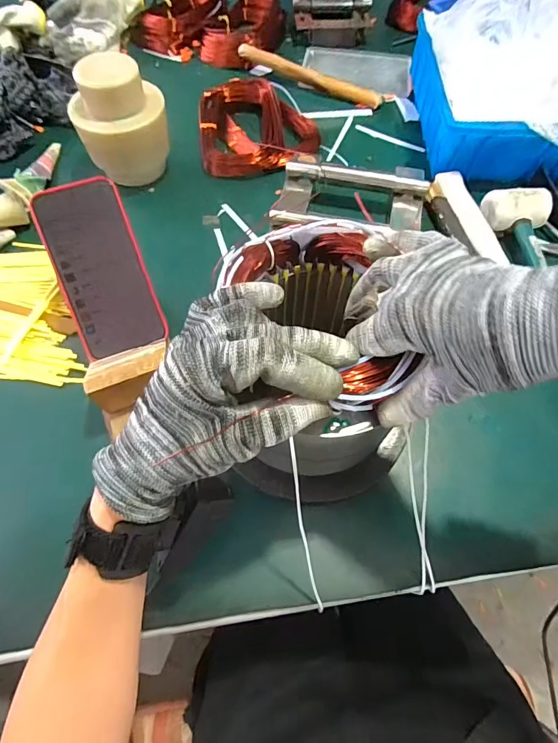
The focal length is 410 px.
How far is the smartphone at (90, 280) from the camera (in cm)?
40.1
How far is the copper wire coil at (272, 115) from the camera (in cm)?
58.8
